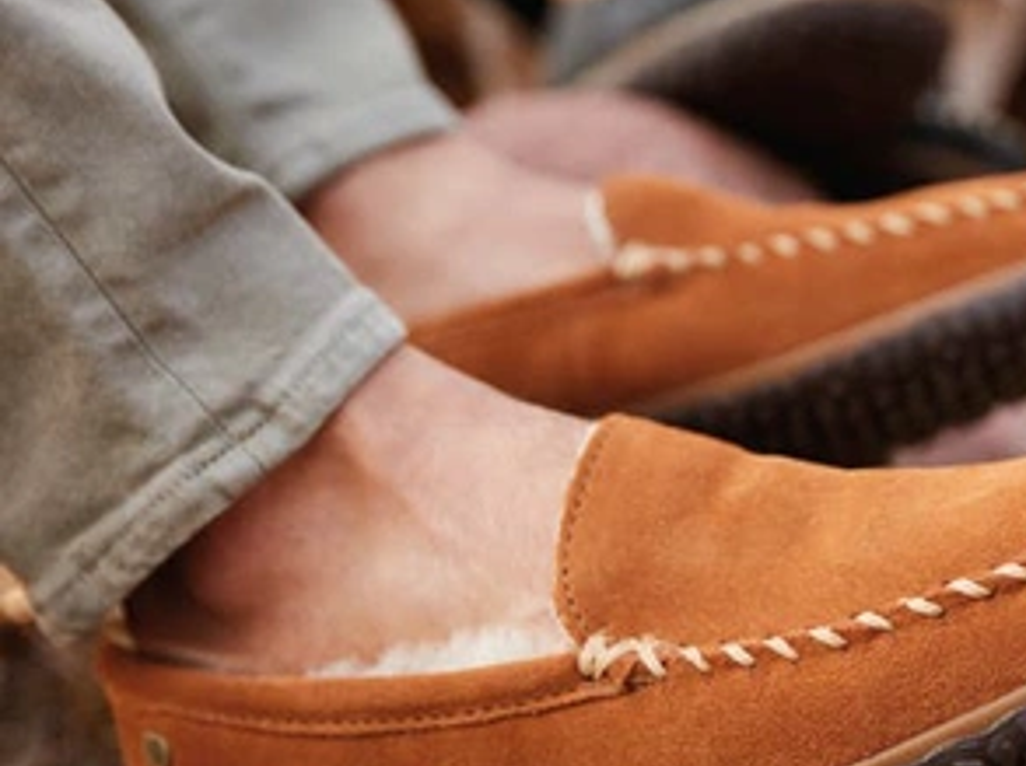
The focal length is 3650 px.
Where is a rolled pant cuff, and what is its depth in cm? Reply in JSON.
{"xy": [215, 466], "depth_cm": 91.0}
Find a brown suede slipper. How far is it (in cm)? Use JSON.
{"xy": [712, 680], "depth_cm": 90.0}
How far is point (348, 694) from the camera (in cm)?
93.1
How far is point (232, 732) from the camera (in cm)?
94.5
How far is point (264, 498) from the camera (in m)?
0.93
